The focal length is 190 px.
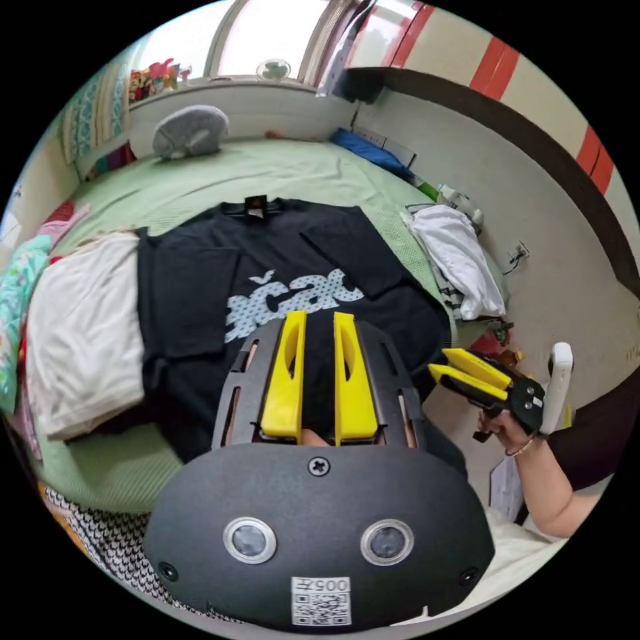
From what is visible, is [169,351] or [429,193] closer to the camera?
[169,351]

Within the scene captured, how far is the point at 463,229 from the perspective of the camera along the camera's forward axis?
49.2 centimetres

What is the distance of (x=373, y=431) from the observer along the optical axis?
0.062 m

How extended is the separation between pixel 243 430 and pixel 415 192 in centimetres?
135.0

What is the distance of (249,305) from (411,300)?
1.163 feet

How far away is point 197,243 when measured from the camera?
0.350 metres

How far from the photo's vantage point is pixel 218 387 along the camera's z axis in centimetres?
25.3

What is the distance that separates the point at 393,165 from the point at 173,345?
61.73 inches

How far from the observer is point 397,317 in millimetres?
382

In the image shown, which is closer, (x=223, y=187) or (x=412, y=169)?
(x=223, y=187)

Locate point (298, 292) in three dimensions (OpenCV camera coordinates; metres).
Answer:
(-0.046, -0.063, 0.364)

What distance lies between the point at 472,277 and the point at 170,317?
71.9 centimetres

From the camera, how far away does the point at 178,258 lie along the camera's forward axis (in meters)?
0.320

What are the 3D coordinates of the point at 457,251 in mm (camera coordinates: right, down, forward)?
(417, -225, 463)

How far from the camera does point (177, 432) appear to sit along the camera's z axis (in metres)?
0.201

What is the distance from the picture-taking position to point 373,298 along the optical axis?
0.394 meters

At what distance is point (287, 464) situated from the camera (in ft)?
0.154

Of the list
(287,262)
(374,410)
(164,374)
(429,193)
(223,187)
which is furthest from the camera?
(429,193)

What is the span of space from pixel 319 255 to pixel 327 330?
191 mm

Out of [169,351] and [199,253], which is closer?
[169,351]

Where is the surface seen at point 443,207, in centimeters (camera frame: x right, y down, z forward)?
(43.3, -41.8, 50.8)

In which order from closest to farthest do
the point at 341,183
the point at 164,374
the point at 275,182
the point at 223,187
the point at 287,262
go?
the point at 164,374 < the point at 287,262 < the point at 223,187 < the point at 275,182 < the point at 341,183

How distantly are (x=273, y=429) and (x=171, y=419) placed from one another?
262 mm
